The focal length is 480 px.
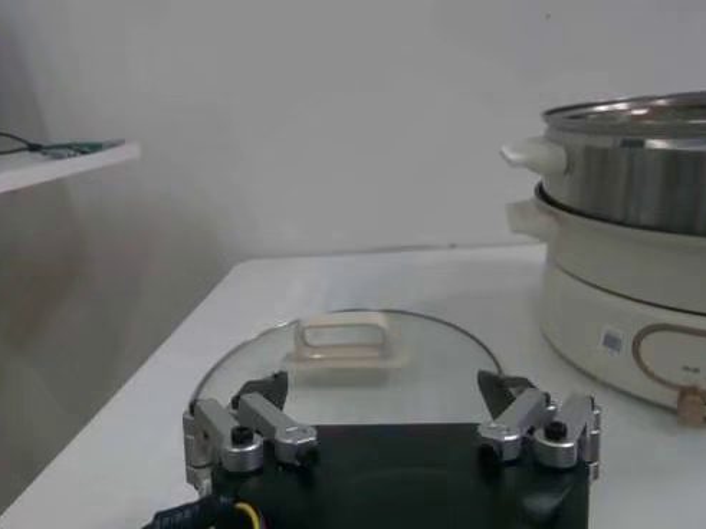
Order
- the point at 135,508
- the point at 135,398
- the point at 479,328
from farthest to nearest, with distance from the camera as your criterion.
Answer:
the point at 479,328 > the point at 135,398 > the point at 135,508

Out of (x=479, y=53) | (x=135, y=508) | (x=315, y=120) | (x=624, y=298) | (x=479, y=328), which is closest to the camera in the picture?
(x=135, y=508)

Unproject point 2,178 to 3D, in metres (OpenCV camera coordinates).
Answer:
(-0.330, -0.080, 0.445)

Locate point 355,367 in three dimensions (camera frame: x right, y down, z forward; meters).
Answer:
(0.003, 0.092, 0.424)

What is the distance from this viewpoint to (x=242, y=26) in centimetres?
69.4

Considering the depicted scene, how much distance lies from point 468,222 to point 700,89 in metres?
0.361

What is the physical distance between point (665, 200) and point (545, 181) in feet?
0.408

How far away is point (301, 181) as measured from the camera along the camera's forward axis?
30.15 inches

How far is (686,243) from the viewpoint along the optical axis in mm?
311

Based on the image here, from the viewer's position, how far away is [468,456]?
15.7 cm

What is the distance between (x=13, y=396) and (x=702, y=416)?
1.169 meters

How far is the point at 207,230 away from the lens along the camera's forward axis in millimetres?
811

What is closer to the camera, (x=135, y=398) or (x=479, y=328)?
(x=135, y=398)

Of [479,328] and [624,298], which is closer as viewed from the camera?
[624,298]

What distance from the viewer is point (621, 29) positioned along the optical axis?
63.4cm

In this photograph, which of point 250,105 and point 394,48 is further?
point 250,105

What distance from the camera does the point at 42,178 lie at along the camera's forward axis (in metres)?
0.486

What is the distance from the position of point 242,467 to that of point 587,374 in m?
0.363

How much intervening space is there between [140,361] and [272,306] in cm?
44.0

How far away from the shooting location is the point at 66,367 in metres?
0.939

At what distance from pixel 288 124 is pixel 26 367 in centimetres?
73.3

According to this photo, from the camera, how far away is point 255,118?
74.0 centimetres

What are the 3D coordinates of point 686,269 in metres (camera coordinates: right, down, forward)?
(0.228, 0.003, 0.321)
